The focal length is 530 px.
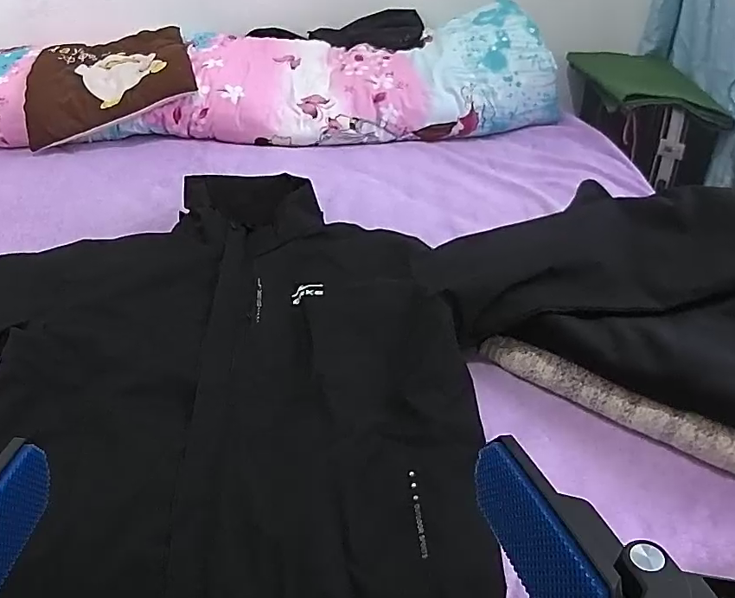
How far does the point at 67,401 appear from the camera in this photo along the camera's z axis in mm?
518

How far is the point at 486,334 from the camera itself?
0.61 m

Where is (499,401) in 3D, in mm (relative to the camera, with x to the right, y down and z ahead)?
(153, 116, 592)

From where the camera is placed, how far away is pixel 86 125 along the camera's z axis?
1.07 metres

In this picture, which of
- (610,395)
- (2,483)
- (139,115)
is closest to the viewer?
(2,483)

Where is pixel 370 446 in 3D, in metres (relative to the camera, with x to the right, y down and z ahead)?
(0.006, 0.145, 0.514)

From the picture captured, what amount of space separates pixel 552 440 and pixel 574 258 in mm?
207

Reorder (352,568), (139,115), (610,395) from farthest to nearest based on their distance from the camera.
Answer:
(139,115)
(610,395)
(352,568)

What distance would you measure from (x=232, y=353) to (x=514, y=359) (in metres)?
0.33

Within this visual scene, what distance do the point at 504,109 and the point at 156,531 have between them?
109.0 cm

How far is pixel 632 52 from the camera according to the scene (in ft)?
4.67

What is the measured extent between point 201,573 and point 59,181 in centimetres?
92.6

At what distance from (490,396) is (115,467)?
1.358 feet

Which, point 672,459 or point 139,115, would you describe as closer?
point 672,459

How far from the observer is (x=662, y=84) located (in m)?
1.12

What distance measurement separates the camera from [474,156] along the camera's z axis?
3.612 feet

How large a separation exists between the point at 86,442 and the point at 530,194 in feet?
2.72

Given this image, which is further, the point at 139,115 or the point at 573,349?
the point at 139,115

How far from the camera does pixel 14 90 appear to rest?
1.07 m

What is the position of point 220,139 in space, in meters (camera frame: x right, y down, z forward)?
(-0.328, -0.368, 1.156)

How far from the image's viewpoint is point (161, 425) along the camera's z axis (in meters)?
0.52

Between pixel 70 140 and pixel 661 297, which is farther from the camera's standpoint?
pixel 70 140

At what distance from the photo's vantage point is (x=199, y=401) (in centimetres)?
53.8
